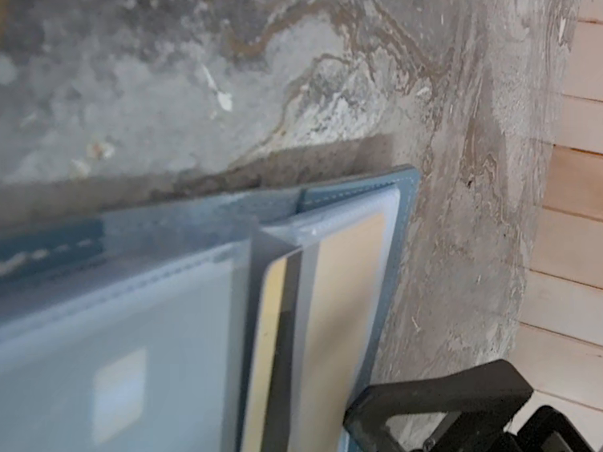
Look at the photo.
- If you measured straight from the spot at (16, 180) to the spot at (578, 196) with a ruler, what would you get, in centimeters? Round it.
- Estimated: 54 cm.
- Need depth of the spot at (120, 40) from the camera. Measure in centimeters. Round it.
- Roughly 9 cm from the viewpoint.
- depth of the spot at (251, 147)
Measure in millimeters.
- That's 119 mm.
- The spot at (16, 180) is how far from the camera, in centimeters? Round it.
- Approximately 8 cm.
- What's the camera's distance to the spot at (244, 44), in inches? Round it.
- About 4 in.
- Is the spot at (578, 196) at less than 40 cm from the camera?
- No
